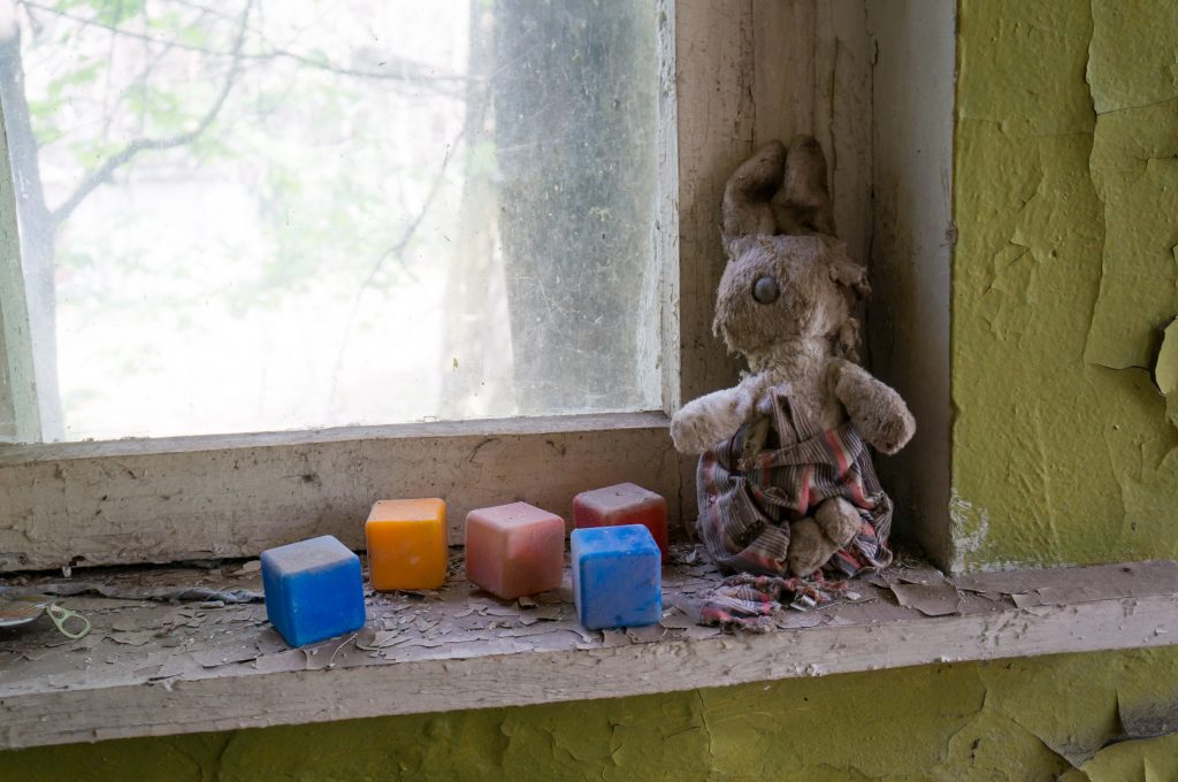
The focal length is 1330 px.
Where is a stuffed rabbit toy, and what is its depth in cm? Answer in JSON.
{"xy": [792, 388], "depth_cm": 67.5}
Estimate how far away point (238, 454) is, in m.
0.73
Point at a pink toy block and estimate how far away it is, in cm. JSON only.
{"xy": [515, 550], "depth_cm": 67.5}
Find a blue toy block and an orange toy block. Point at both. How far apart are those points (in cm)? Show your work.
Blue toy block: pixel (312, 590), depth ≈ 62.9 cm
Orange toy block: pixel (406, 544), depth ≈ 68.6 cm
Gap in the image plane ≈ 4.0 cm
Depth gap = 68.6 − 62.9 = 5.7 cm
Total distance = √(gap in the image plane² + depth gap²) = √(4.0² + 5.7²) = 7.0 cm
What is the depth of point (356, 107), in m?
0.74
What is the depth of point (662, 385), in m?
0.78
